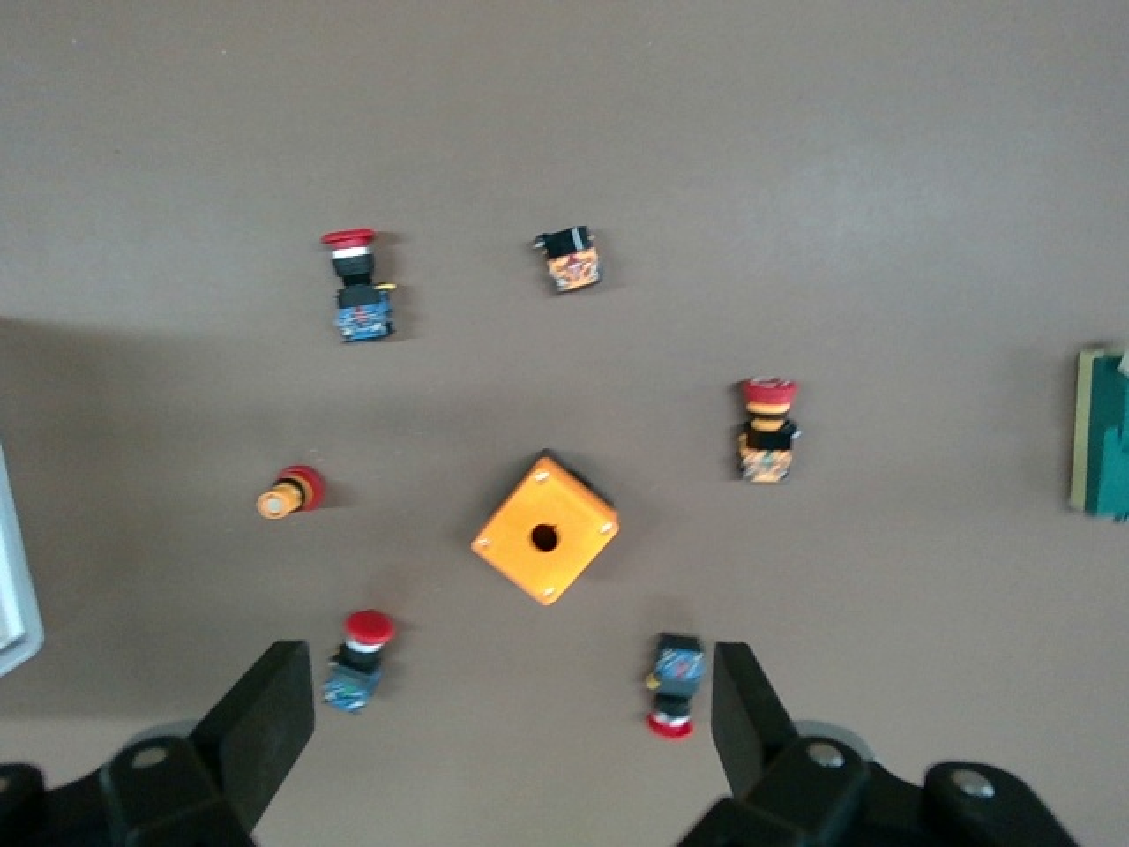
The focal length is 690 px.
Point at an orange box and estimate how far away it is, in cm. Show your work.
Pixel: (554, 524)
Edge pixels: (510, 578), (586, 485)
Apparent span = √((586 − 510)² + (578 − 485)²) = 120 px
Real span ≈ 8.5 cm
Distance from the camera = focal length × real span / apparent span = 690 × 8.5 / 120 = 48.9 cm
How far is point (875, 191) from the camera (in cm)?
48.3
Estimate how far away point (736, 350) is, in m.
0.510
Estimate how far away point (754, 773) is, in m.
0.118
